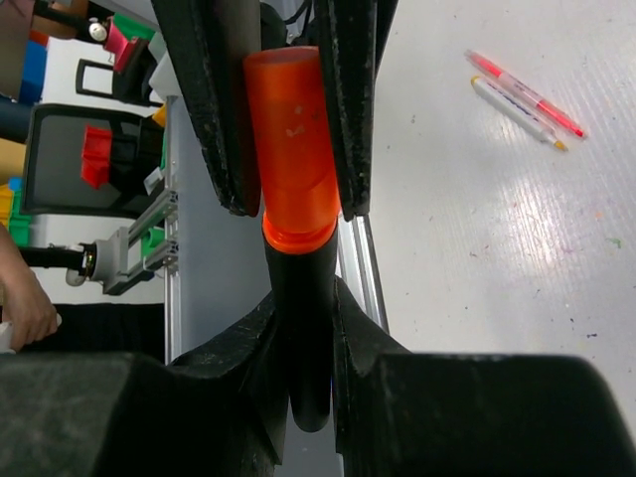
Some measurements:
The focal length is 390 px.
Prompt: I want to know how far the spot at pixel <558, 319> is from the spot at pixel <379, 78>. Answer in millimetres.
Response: They're about 330 mm apart.

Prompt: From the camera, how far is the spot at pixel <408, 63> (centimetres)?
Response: It's 44.1 cm away.

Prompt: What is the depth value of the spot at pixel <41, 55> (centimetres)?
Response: Roughly 212.3 cm from the viewpoint.

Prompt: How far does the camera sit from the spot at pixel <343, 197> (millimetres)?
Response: Looks like 70 mm.

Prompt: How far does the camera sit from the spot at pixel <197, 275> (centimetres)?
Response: 76.8 cm, roughly.

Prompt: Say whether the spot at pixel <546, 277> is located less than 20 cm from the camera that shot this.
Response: No

